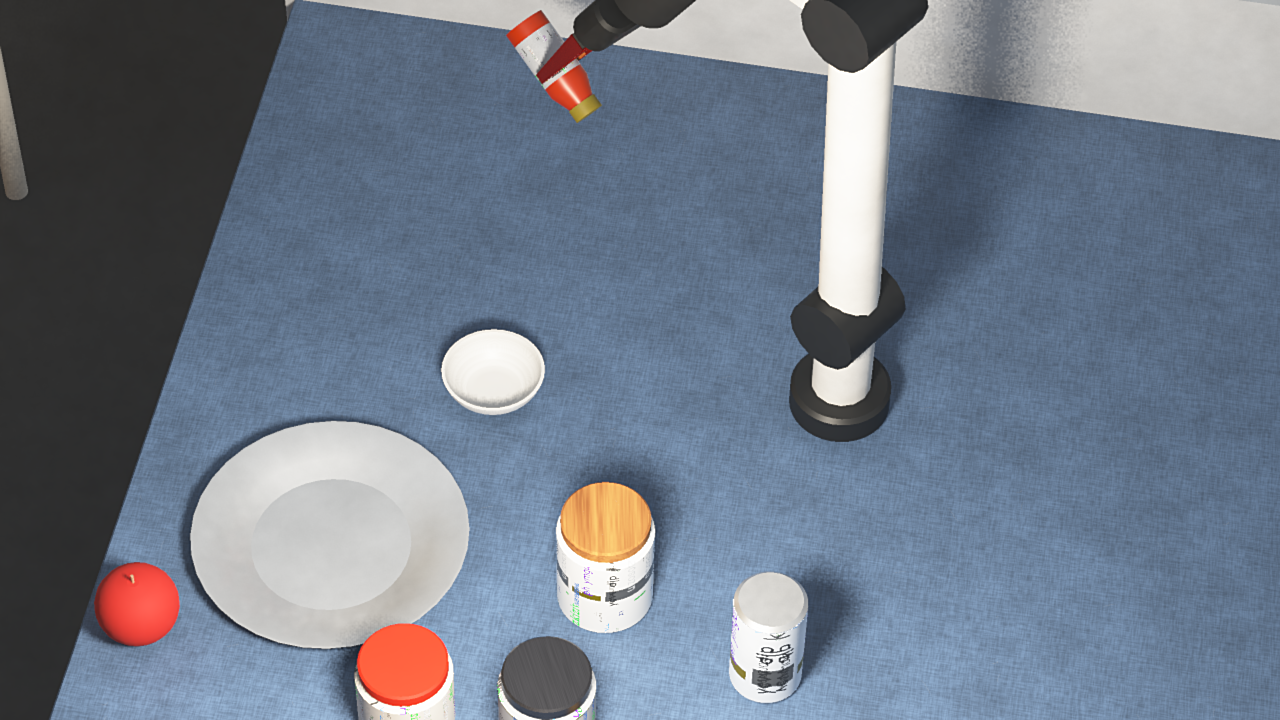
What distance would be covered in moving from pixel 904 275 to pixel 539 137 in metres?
0.41

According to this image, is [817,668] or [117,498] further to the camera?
[117,498]

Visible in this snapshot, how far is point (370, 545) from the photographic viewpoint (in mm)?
3172

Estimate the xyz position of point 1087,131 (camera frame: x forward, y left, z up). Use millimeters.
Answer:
(3514, -463, 236)

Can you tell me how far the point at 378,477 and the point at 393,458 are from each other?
0.02m

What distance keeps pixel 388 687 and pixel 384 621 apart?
145 millimetres

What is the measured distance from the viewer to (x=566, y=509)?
3.05 metres

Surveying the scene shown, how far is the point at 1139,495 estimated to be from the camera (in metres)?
3.23

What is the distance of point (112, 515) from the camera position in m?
3.96

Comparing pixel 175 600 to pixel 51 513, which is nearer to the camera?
pixel 175 600

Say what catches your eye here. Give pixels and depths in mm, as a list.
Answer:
- bottle (564, 83): 3256 mm
- jar (605, 557): 3025 mm

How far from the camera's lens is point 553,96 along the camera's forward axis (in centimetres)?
326.7

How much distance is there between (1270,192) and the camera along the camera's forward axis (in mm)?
3466

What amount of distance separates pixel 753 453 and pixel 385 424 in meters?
0.35

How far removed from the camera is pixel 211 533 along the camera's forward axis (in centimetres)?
316.3

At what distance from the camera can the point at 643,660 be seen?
3.10 meters

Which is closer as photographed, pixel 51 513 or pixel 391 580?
pixel 391 580

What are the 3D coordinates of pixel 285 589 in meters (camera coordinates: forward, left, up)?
(3.140, 0.328, -0.212)
